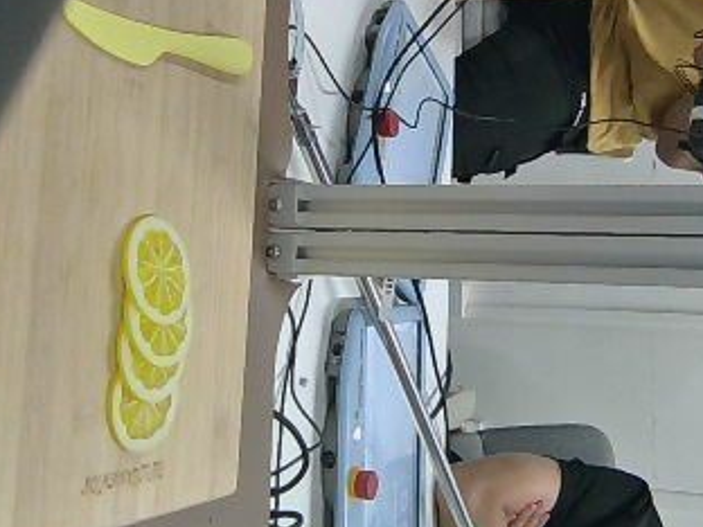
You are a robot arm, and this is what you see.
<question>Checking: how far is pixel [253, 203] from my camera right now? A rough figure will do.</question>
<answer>27 in</answer>
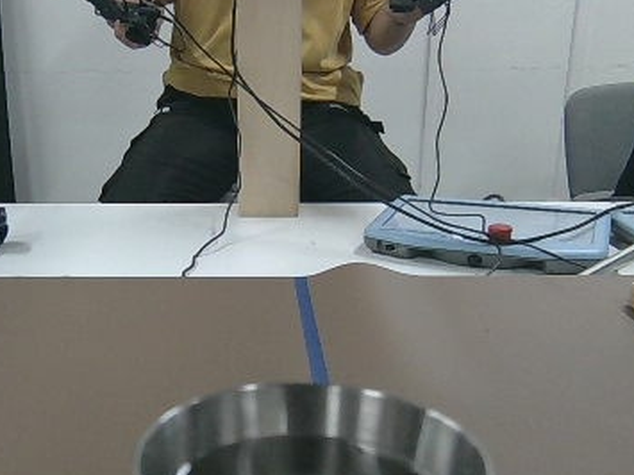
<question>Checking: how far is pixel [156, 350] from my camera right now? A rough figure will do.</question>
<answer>21 in</answer>
